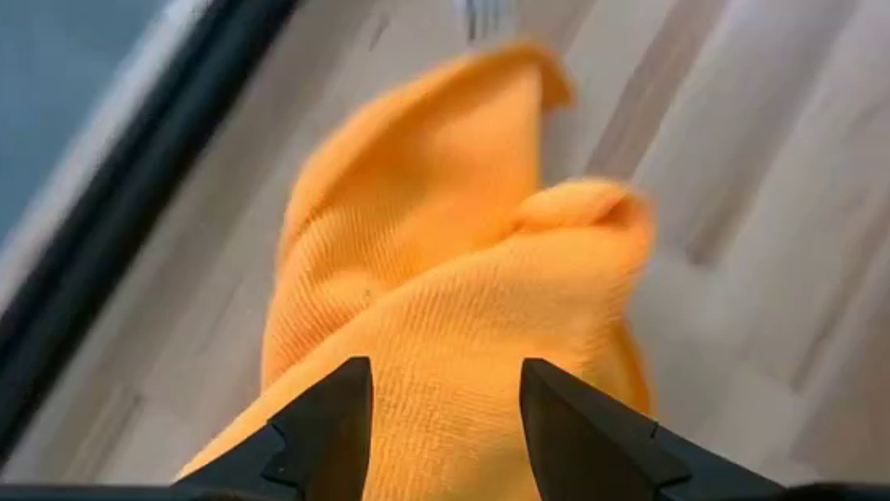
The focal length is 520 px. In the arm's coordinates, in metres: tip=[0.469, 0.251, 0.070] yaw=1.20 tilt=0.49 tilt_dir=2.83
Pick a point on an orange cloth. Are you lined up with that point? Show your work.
Orange cloth: pixel (457, 273)
Where the gripper would land: (448, 382)
Offset right in the image ≈ 0.004 m
Offset up in the image ≈ 0.029 m
Image right, in the arm's axes = (cos(yaw), sin(yaw)) = (cos(1.20), sin(1.20)) = (0.362, 0.932)
Image up, in the arm's axes = (-sin(yaw), cos(yaw)) = (-0.932, 0.362)
Move = offset right · image right + offset up · image up = 0.004 · (0.362, 0.932) + 0.029 · (-0.932, 0.362) = (-0.026, 0.014) m
Goal = tip + move = (0.469, 0.251) + (-0.026, 0.014) = (0.443, 0.265) m
Distance to move = √((-0.026)² + 0.014²) = 0.030 m
Lined up (within 0.02 m)? 0.030 ≥ 0.02, so no
